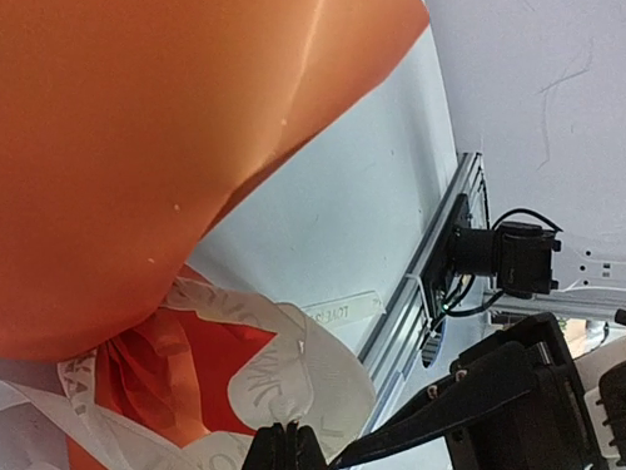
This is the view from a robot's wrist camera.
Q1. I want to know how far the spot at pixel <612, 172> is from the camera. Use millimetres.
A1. About 550 millimetres

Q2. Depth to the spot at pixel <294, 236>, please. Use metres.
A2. About 0.295 metres

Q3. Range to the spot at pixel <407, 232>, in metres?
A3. About 0.470 metres

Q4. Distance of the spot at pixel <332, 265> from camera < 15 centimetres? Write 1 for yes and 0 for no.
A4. 0

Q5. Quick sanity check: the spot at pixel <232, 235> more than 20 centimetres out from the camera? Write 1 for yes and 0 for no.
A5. 1

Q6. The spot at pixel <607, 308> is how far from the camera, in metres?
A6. About 0.666 metres

